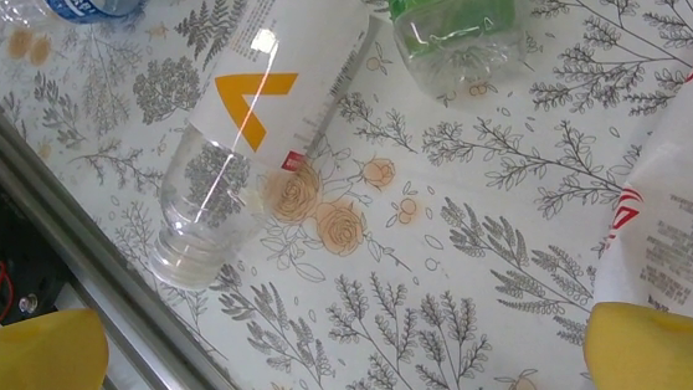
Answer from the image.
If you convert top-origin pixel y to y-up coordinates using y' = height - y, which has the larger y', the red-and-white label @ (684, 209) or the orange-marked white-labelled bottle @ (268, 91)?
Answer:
the orange-marked white-labelled bottle
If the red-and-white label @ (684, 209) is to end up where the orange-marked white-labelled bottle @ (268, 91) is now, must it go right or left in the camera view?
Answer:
left
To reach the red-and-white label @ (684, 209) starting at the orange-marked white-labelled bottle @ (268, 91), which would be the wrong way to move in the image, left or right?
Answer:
left
